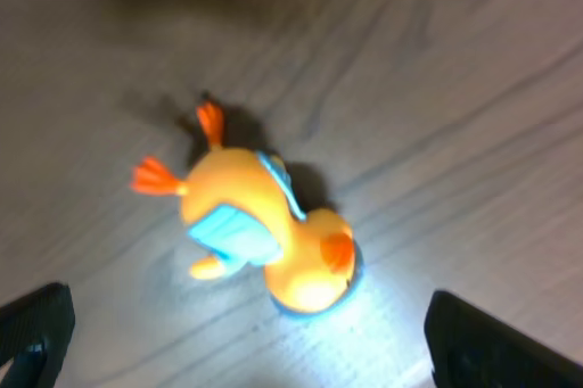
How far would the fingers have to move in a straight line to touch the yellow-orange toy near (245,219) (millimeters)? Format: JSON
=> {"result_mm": 70}
